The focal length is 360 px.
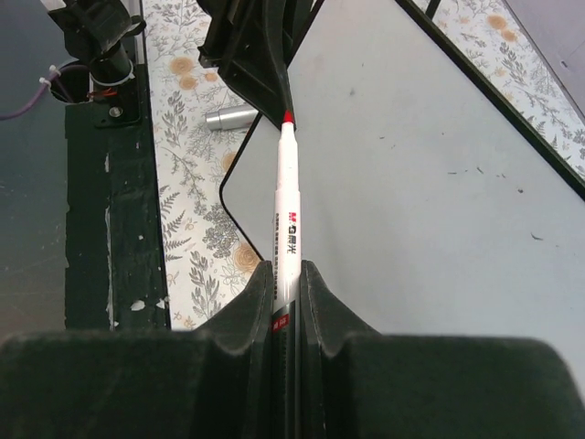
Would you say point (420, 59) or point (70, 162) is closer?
point (420, 59)

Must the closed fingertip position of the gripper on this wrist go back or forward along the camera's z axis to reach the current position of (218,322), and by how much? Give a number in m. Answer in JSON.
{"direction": "back", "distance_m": 0.068}

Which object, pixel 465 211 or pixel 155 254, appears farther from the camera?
pixel 155 254

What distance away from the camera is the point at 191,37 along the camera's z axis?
0.63m

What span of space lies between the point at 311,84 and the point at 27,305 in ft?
1.40

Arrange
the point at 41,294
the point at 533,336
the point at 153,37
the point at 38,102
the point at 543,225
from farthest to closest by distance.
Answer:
the point at 153,37 > the point at 38,102 > the point at 41,294 > the point at 533,336 > the point at 543,225

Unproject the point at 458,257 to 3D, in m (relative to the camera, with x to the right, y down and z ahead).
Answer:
(0.116, 0.024, 0.251)

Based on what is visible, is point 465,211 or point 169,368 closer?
point 169,368

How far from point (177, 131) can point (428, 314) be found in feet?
1.45

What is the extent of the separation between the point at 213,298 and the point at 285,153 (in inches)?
13.80

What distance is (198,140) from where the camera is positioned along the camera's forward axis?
1.780 feet

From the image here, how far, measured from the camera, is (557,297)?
216 millimetres

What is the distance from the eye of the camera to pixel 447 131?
0.23 m

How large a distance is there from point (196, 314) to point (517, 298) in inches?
13.57

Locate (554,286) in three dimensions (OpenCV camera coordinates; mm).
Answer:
(159, 38, 216)

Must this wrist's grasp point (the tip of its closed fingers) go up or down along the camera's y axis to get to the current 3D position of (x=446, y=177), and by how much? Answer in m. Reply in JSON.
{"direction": "up", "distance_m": 0.050}

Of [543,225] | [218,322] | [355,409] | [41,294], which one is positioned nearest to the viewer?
[355,409]

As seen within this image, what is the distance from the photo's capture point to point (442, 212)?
0.25m

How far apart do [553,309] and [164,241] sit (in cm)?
42.0

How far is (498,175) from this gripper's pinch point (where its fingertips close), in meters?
0.15

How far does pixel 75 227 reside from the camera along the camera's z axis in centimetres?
47.7

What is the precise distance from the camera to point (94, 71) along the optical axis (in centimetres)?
53.1

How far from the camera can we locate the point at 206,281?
1.505 ft

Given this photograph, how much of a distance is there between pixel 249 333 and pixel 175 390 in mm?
46

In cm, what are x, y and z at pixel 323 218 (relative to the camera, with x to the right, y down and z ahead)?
(2.8, -0.5, 33.2)

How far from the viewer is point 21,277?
0.45 metres

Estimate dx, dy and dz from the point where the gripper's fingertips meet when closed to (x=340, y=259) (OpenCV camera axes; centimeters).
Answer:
(4.6, 1.4, 18.5)
